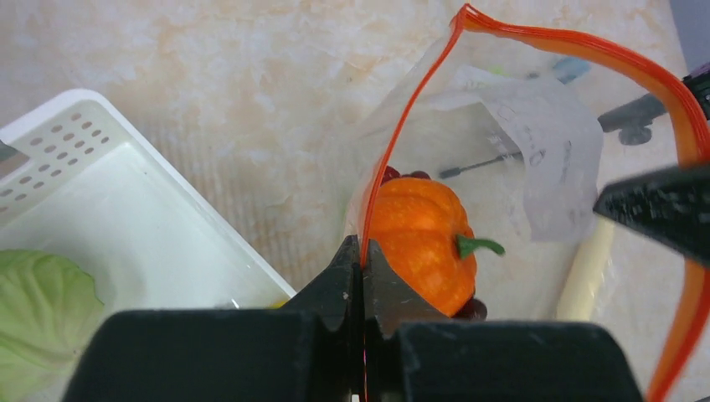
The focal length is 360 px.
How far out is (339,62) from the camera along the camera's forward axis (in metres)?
0.401

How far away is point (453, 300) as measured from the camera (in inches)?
7.27

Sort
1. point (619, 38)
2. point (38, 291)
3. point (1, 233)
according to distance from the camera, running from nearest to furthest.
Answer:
point (38, 291) < point (1, 233) < point (619, 38)

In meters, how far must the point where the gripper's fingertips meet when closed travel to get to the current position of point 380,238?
0.035

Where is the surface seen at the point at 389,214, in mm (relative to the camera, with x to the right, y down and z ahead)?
(15, 7, 187)

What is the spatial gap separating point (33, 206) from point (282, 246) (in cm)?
20.7

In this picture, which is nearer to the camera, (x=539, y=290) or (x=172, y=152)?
(x=172, y=152)

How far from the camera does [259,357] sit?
1.24 inches

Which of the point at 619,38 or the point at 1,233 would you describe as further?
the point at 619,38

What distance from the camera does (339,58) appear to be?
40.1 centimetres

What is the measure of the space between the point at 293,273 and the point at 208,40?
25.0cm

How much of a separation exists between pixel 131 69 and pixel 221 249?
7.55 inches

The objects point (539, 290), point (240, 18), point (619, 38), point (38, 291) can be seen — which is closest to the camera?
point (38, 291)

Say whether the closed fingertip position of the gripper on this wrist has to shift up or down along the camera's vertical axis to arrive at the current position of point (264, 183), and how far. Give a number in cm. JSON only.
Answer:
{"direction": "up", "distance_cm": 3.6}

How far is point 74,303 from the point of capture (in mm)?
246

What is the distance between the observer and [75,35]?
1.089 ft

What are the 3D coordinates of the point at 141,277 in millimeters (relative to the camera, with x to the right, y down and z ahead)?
(-191, 67, 313)

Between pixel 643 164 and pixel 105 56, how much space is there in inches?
26.15

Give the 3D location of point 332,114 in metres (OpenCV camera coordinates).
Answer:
(-0.030, -0.093, 0.389)

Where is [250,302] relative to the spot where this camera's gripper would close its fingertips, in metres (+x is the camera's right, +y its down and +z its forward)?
(-0.102, 0.075, 0.185)

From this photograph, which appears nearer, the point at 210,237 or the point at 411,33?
the point at 210,237

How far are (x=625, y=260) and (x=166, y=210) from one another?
1.788 feet

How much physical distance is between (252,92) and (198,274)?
0.610 feet

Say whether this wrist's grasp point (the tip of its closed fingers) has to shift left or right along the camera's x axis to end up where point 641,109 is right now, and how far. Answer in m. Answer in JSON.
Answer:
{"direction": "right", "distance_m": 0.231}

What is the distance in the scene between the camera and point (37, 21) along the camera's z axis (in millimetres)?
326

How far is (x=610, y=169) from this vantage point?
19.10 inches

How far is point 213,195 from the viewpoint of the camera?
0.343 m
